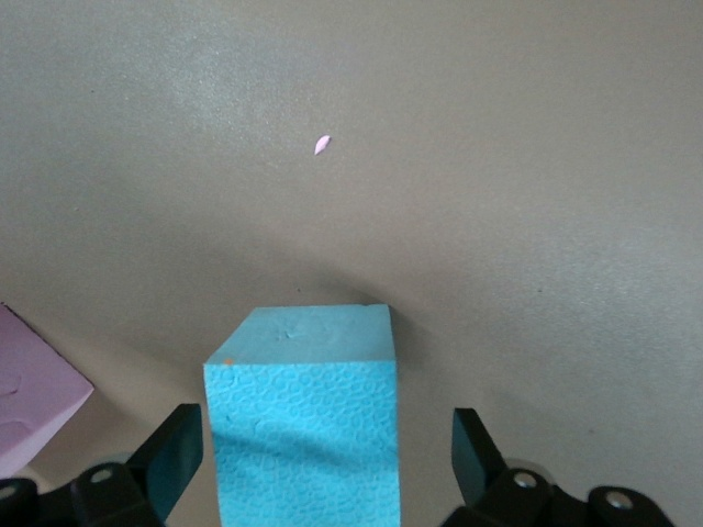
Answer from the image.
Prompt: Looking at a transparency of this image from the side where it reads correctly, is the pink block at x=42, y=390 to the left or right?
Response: left

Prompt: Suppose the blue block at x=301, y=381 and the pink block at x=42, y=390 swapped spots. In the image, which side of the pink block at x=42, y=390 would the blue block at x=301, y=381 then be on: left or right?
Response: left

